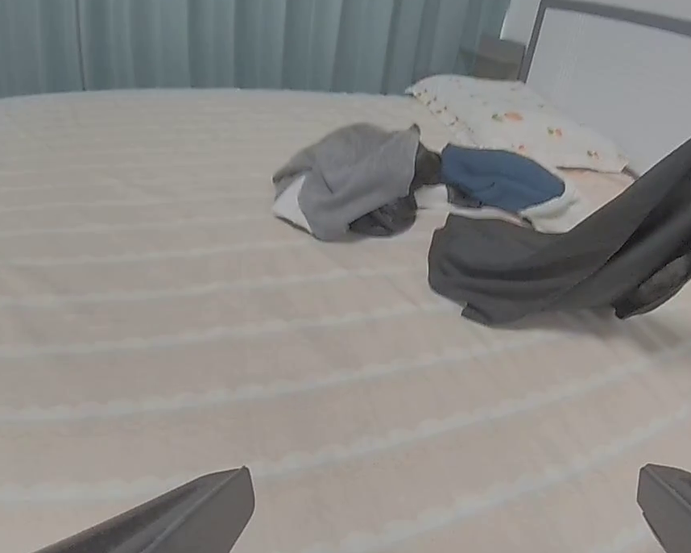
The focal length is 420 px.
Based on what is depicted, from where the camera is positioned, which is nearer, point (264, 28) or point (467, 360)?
point (467, 360)

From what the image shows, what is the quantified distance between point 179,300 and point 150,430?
16.4cm

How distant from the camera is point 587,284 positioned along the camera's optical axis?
15.00 inches

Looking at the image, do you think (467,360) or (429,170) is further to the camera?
(429,170)

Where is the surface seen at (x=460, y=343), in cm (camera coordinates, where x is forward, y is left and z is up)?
(43.1, -12.1, -7.2)

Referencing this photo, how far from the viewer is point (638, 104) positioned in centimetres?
87.9

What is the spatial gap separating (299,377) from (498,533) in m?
0.21

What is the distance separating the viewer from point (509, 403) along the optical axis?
363 mm

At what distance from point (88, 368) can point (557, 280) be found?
0.47 meters

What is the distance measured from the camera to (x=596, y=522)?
26.1cm

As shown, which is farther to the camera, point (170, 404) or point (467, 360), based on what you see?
point (467, 360)

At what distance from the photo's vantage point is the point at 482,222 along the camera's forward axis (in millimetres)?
581

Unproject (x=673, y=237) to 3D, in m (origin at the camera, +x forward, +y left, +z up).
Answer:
(0.295, -0.288, 0.035)

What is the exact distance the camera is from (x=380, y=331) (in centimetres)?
44.0

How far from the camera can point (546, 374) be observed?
39.2 cm

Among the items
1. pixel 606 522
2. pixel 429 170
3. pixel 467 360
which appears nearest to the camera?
pixel 606 522

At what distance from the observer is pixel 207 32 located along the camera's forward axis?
1.44 meters

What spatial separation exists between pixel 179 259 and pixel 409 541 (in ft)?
1.35

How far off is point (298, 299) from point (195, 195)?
30.3cm

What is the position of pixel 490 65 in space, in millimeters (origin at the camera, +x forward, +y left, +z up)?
(1512, -558, 867)

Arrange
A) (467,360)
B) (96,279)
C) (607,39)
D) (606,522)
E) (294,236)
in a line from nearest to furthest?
(606,522) < (467,360) < (96,279) < (294,236) < (607,39)

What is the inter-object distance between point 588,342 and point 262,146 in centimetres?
72.3

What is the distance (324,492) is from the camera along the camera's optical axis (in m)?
0.30
